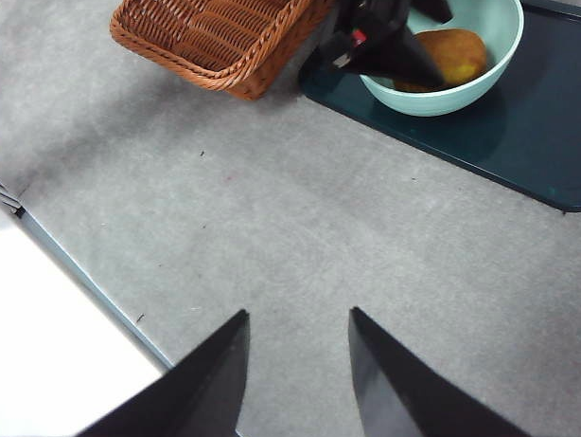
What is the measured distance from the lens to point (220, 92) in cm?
43.2

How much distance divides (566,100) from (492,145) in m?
0.063

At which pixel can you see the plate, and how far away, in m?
(526,136), 0.312 m

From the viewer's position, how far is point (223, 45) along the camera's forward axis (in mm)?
446

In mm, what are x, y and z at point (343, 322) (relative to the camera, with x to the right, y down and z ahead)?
(38, 74, 304)

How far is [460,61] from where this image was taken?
1.013 ft

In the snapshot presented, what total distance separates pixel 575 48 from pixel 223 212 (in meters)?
0.309

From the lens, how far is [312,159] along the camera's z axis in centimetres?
36.6

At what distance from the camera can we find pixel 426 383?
3.17 inches

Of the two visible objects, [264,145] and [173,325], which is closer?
[173,325]

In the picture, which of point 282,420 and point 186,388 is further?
point 282,420

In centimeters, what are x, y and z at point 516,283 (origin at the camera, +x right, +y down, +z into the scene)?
(14.8, 4.3, 27.9)

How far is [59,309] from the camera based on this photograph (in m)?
0.385

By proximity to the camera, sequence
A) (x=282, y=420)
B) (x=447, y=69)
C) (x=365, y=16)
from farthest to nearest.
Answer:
1. (x=447, y=69)
2. (x=282, y=420)
3. (x=365, y=16)

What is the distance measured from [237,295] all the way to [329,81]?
20.7cm

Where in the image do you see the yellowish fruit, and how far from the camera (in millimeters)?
(450,53), 312 millimeters

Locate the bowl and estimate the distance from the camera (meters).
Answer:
[460, 94], 0.290 meters

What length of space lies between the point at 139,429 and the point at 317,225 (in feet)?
0.905

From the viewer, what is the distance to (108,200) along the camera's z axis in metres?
0.420

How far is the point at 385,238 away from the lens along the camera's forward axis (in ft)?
1.044
